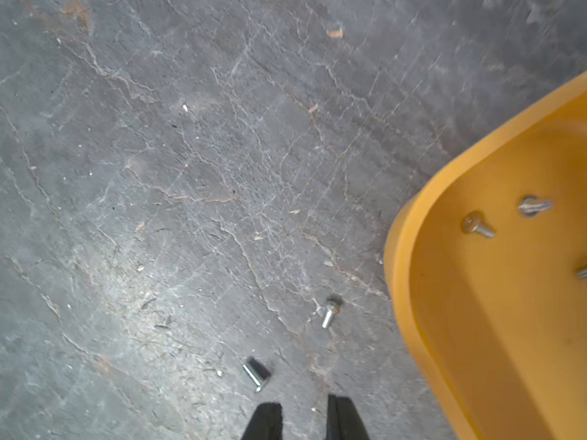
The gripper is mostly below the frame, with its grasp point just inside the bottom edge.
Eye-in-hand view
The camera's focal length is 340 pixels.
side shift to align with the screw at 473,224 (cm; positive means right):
+9.2
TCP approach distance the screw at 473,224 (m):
0.107
